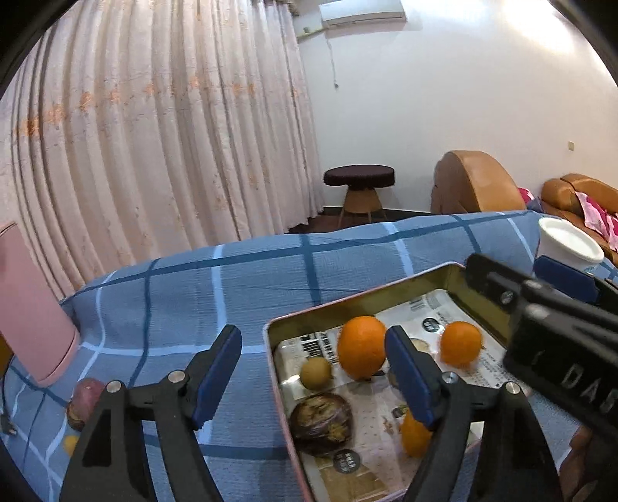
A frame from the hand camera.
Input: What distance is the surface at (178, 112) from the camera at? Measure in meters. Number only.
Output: 0.901
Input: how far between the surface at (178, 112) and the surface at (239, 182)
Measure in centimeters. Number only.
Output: 60.8
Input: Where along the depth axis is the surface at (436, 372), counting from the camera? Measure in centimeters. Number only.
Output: 7.4
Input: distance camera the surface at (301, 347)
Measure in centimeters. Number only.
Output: 19.9
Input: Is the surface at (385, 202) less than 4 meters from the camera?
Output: yes
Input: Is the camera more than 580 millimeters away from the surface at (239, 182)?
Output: yes
